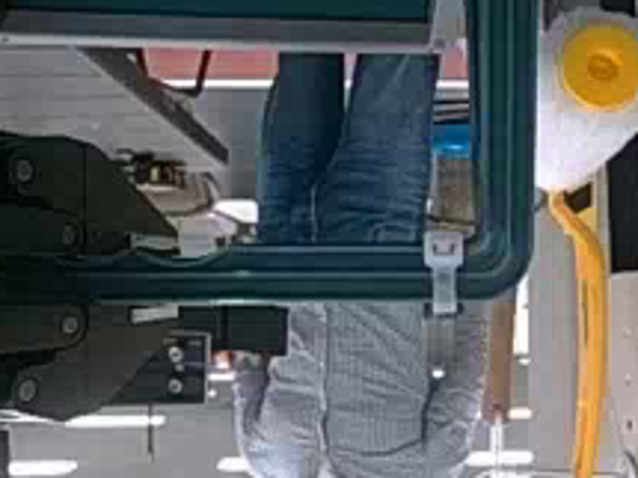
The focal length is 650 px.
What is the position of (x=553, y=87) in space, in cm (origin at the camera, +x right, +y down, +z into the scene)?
(7.2, -4.7, 19.1)

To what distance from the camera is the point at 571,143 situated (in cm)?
20.1

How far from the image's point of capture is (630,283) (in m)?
0.377

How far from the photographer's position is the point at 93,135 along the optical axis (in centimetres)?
115.2

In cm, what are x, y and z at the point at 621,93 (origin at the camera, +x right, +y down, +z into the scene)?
(9.0, -4.4, 18.3)

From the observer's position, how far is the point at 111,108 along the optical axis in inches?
38.99

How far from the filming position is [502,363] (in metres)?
0.389

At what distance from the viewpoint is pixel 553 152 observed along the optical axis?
0.213 meters

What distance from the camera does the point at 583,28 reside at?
18.9 cm

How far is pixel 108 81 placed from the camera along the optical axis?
0.876m

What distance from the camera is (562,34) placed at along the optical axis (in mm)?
192

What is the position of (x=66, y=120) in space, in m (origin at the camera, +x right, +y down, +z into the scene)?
(-0.371, -0.177, 1.072)
